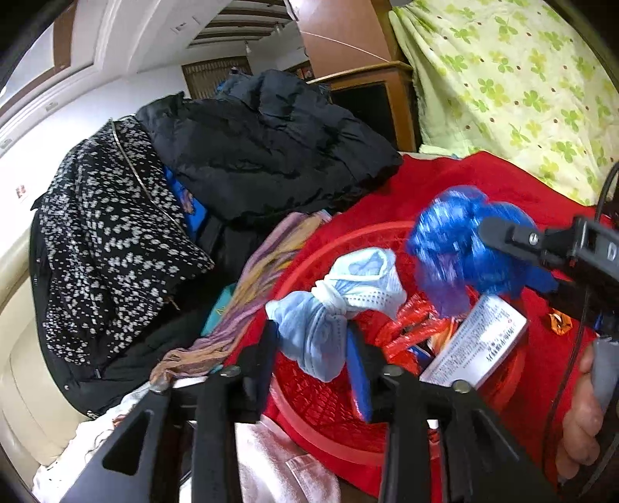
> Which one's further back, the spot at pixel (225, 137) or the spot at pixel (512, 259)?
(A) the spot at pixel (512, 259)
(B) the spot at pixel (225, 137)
B
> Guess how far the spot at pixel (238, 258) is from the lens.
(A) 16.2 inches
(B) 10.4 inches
A
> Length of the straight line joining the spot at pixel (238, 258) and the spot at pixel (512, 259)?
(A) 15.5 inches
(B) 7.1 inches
A
